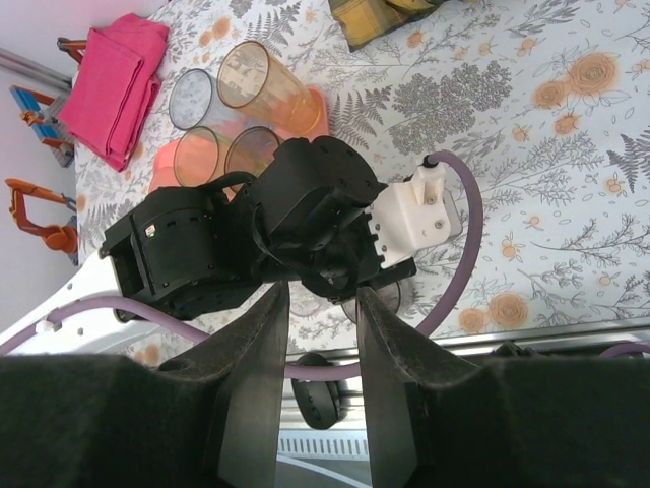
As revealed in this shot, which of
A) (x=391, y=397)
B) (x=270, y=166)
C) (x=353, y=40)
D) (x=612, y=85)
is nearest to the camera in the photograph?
(x=391, y=397)

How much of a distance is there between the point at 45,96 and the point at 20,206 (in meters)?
0.299

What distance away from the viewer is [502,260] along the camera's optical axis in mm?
448

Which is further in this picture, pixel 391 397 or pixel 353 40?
pixel 353 40

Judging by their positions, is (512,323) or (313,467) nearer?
(512,323)

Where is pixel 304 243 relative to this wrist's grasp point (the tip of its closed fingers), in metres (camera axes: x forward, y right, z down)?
(0.128, -0.014, -0.018)

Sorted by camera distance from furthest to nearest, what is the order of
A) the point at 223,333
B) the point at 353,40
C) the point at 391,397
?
the point at 353,40 > the point at 223,333 > the point at 391,397

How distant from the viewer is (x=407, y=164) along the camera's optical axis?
0.514 m

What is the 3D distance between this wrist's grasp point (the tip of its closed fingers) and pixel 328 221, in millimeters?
120

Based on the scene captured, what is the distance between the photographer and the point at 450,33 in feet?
1.638

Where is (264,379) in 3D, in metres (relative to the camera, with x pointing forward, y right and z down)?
(0.090, -0.014, 0.031)

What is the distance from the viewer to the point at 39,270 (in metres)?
0.878

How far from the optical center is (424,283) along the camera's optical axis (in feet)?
1.608

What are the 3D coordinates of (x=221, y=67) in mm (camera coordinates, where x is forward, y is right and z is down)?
(490, -130, -215)

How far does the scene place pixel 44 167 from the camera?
0.934m

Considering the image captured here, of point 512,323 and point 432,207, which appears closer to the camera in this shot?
point 432,207

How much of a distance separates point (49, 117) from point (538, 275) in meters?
1.112

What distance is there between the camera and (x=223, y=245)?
26.4 centimetres

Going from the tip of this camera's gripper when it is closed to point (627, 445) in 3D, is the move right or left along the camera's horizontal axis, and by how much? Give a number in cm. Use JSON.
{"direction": "right", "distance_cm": 2.5}

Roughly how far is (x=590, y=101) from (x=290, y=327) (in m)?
0.460

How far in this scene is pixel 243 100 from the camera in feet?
1.615

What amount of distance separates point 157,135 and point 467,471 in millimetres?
844

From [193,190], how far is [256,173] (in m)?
0.211

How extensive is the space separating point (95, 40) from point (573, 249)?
97.2cm

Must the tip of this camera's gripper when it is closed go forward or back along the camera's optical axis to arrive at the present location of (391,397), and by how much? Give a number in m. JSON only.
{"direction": "back", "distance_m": 0.080}

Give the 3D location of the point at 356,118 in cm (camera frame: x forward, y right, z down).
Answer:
(55.7, 4.2, -17.3)

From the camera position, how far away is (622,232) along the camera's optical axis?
1.294ft
